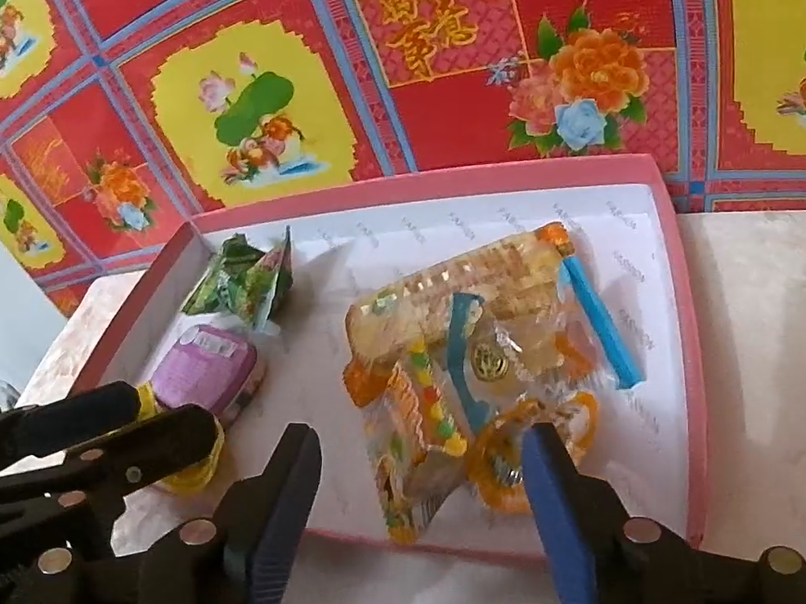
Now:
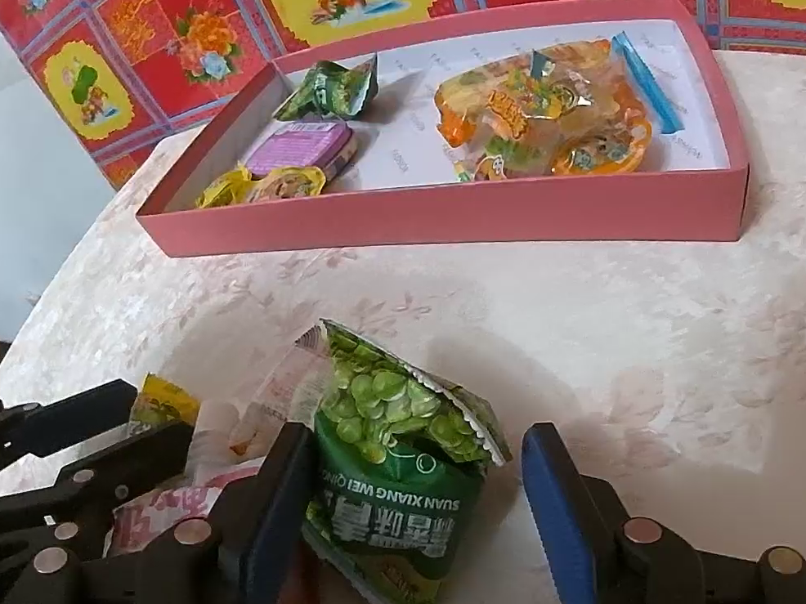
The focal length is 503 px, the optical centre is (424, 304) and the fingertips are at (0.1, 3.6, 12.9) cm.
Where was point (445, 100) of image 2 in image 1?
[353, 335]
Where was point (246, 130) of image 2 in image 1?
[162, 309]
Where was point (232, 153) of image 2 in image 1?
[149, 340]
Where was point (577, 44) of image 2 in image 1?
[523, 239]
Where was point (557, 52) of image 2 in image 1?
[495, 257]
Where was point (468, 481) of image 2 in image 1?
out of view
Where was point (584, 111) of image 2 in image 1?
[515, 378]
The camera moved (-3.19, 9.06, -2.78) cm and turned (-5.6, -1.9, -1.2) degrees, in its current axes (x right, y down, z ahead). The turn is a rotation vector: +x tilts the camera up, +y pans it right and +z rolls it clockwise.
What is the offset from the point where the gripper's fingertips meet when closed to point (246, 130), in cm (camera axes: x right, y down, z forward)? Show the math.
Same point in image 1: (162, 309)
Lens distortion: too large to triangulate
Depth ≈ 31.3 cm
Right of the camera ≈ -12.1 cm
Down from the camera ≈ -11.9 cm
From the fingertips = (right, down, depth) - fingertips = (-12.1, -11.9, 31.3) - (0.1, 3.6, 12.9) = (-12.2, -15.5, 18.4) cm
If I closed now, would that point be between the fingertips? no
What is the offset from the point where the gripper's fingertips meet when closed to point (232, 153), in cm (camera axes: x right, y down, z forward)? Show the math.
Same point in image 1: (149, 340)
Lens distortion: too large to triangulate
Depth ≈ 30.2 cm
Right of the camera ≈ -12.6 cm
Down from the camera ≈ -9.9 cm
From the fingertips = (right, down, depth) - fingertips = (-12.6, -9.9, 30.2) - (0.1, 3.6, 12.9) = (-12.7, -13.5, 17.3) cm
If I closed now, would that point be between the fingertips? no
